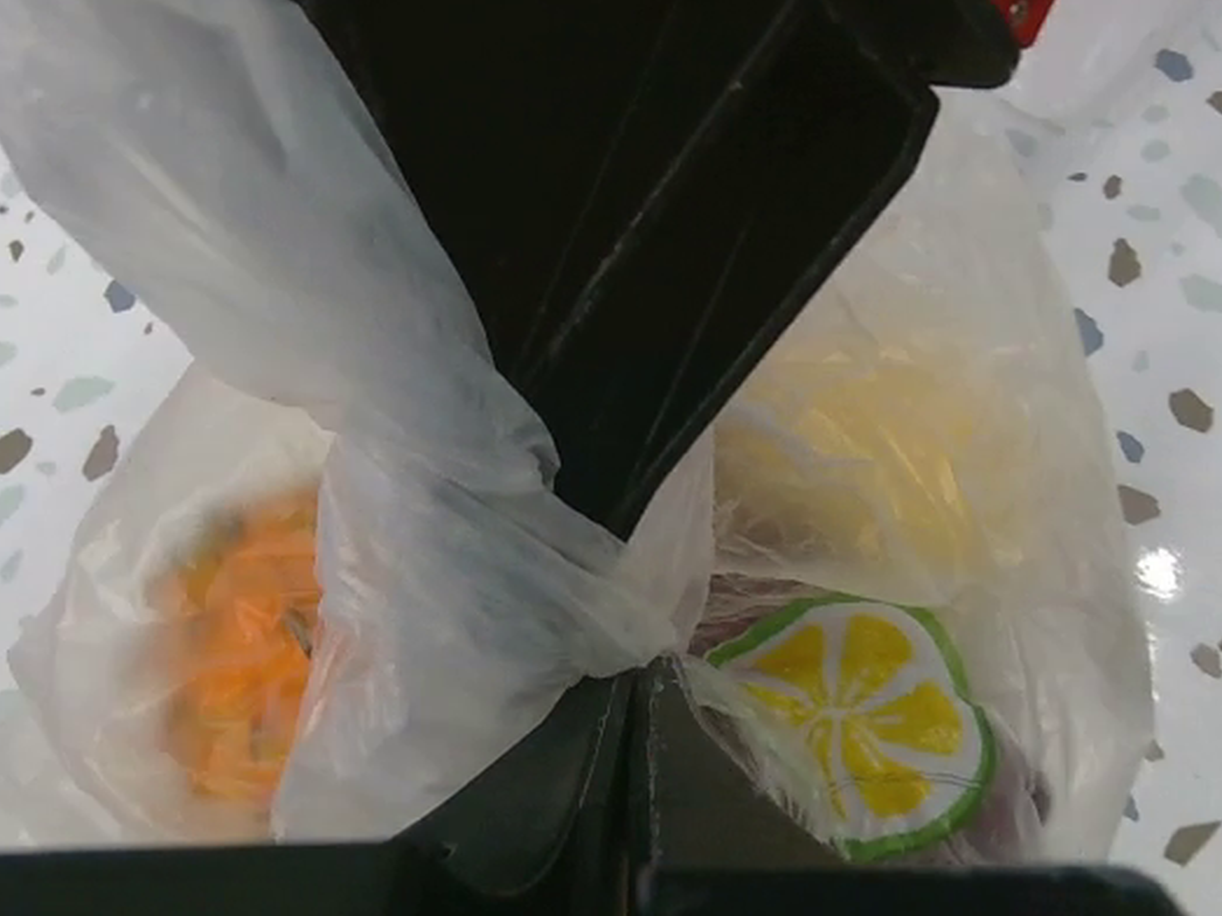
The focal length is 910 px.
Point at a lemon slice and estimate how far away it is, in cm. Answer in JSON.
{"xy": [851, 674], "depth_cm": 18.4}
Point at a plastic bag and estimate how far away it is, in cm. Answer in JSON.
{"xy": [924, 671], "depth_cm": 18.7}
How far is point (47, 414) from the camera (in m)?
0.33
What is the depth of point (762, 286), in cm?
9.8
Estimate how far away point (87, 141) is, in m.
0.07
